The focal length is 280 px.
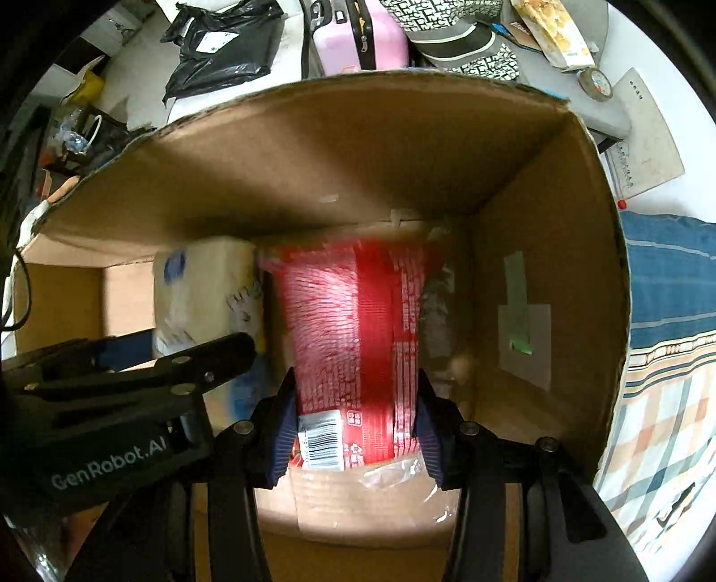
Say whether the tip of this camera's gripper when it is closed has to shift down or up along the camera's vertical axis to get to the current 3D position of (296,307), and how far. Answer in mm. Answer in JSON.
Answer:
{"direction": "up", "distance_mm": 35}

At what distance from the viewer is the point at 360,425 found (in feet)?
0.371

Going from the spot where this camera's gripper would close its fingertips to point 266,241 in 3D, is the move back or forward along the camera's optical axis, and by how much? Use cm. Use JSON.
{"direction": "forward", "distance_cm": 3.0}

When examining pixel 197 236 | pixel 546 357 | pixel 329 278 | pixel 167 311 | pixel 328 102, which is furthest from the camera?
pixel 197 236

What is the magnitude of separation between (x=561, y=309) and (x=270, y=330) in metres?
0.143

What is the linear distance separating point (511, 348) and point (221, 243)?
137 millimetres

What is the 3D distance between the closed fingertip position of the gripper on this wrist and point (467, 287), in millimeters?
78

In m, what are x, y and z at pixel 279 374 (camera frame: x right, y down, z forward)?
(-0.045, 0.042, 0.155)

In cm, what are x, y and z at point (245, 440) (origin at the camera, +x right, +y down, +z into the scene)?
(-3.1, 3.9, 6.7)

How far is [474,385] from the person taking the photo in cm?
14.5

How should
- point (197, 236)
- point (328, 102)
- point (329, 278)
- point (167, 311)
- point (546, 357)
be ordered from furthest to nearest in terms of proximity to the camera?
point (197, 236) → point (167, 311) → point (329, 278) → point (546, 357) → point (328, 102)

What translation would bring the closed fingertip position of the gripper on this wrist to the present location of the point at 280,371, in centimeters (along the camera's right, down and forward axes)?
(-4.5, 0.4, 2.5)

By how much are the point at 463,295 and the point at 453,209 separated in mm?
48

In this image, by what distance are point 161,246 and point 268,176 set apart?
117 millimetres

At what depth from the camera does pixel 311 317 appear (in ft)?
0.334

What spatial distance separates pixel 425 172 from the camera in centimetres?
9.1

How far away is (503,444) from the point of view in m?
0.068

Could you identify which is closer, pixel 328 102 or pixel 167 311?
pixel 328 102

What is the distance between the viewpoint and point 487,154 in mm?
74

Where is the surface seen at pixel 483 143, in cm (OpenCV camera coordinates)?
(3.9, -4.9, 6.8)

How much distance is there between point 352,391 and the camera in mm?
110

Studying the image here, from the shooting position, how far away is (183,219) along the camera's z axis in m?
0.114

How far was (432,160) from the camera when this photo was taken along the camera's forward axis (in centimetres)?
8.2

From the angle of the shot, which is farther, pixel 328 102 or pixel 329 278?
pixel 329 278

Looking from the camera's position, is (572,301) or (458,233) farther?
(458,233)

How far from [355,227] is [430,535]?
0.744 feet

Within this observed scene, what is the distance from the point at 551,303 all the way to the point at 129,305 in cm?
27.7
